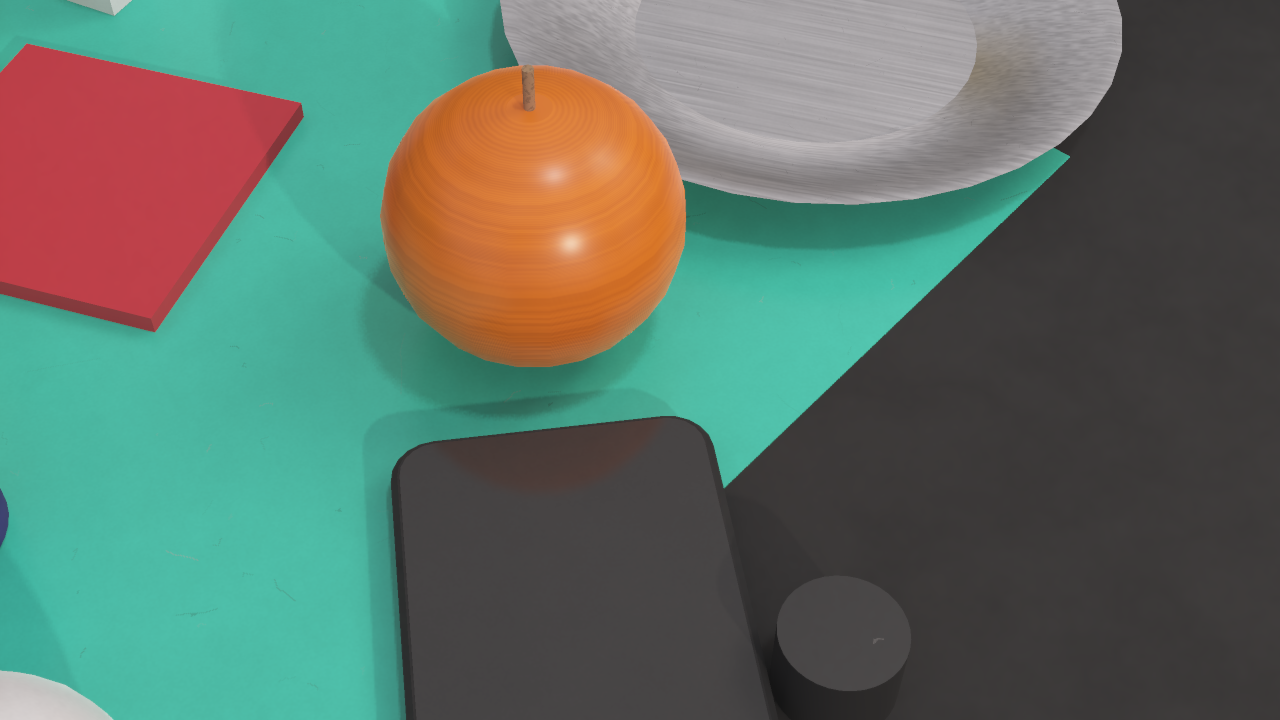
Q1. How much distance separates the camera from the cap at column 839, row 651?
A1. By my estimate, the cap at column 839, row 651 is 11.8 inches from the camera.

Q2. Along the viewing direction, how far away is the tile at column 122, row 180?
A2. Along the camera's viewing axis, the tile at column 122, row 180 is 15.8 inches out.

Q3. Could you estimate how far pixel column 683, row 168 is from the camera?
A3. The range from the camera to pixel column 683, row 168 is 15.4 inches.

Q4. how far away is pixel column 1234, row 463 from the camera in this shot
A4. Along the camera's viewing axis, pixel column 1234, row 463 is 13.9 inches out.

